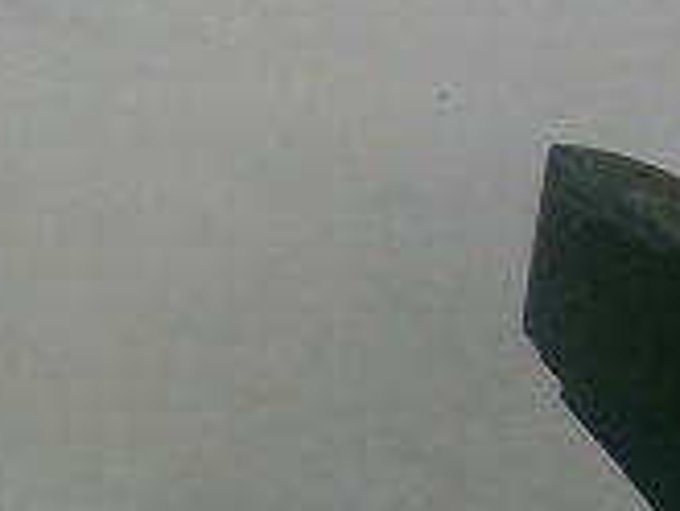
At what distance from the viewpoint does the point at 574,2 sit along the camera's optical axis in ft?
0.775

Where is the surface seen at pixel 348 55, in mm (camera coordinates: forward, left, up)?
(223, -1, 49)

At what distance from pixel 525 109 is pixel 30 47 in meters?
0.123

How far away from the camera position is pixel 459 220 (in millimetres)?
196

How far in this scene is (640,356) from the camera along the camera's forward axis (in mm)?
89

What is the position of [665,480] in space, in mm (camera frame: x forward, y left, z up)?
(88, -29, -20)

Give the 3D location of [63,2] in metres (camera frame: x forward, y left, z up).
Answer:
(0.230, 0.074, 0.068)

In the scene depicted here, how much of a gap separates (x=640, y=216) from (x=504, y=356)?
9.2 centimetres

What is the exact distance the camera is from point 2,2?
0.752 feet

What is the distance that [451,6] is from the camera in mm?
234

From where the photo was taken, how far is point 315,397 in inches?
6.74

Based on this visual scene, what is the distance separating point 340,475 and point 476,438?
0.084ft

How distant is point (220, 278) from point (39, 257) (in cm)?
3.9

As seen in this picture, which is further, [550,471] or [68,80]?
[68,80]

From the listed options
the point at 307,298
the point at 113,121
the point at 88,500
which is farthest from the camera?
the point at 113,121

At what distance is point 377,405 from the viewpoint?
0.561 feet

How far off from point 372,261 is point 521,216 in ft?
0.110

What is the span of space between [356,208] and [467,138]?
0.107 feet

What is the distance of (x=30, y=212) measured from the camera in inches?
7.53

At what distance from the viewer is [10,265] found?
18.3 cm

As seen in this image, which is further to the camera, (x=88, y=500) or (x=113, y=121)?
(x=113, y=121)

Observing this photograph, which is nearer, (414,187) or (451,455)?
(451,455)

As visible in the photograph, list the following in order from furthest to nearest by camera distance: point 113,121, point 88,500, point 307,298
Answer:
point 113,121 > point 307,298 > point 88,500
